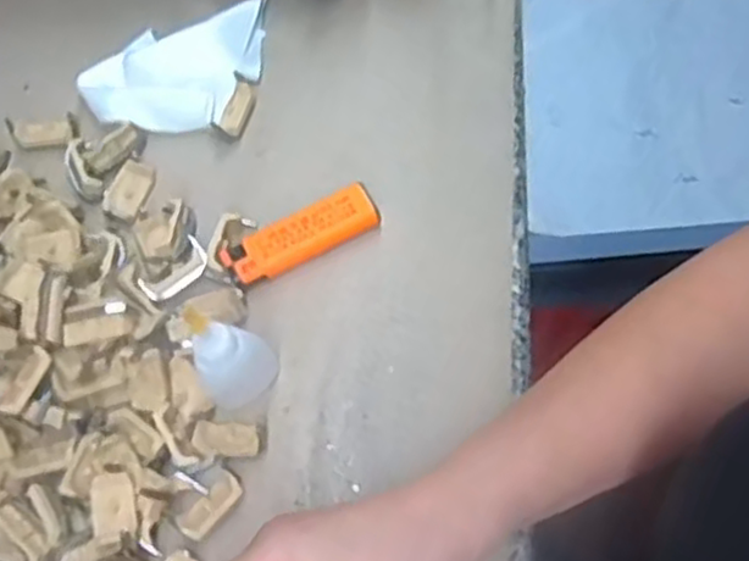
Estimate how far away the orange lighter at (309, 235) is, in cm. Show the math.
Endpoints: (228, 273), (374, 203)
Physical size ≈ 8.2 cm
Apparent size = √((374 − 228)² + (273 − 203)²) = 162 px
Focal length ≈ 830 px
Depth = focal length × physical size ÷ apparent size = 830 × 8.2 ÷ 162 = 42.0 cm
